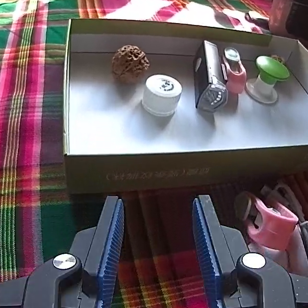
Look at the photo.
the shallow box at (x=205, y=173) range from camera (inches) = 6.7
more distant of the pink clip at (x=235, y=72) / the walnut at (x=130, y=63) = pink clip
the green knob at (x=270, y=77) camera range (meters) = 0.237
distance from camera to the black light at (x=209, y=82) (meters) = 0.213
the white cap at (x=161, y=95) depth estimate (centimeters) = 20.6
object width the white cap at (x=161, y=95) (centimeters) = 2.7
